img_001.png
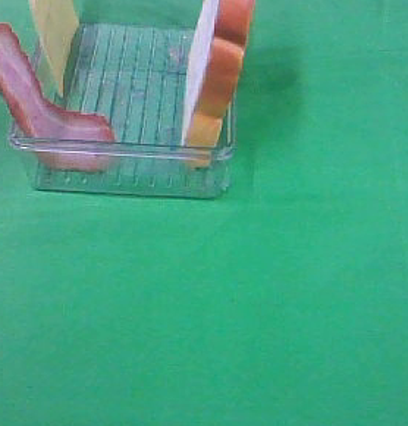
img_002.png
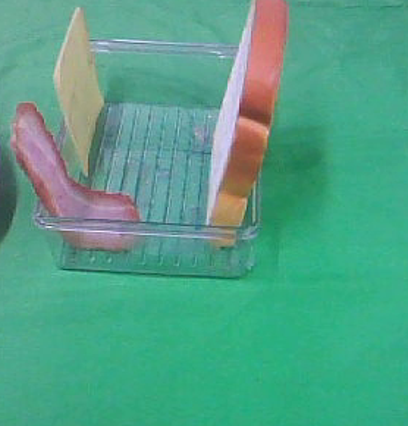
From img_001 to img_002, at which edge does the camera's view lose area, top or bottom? bottom
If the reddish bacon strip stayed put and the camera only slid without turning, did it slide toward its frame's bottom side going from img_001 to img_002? no
